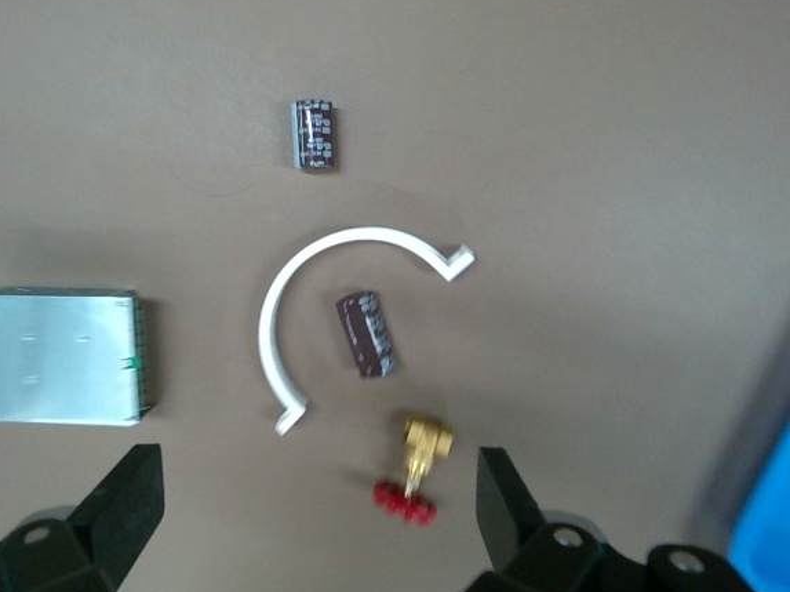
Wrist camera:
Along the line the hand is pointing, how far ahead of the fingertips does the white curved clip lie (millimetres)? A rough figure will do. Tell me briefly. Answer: 230 mm ahead.
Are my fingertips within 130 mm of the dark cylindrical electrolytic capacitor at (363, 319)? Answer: Nope
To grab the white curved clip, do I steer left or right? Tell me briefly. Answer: My answer: right.
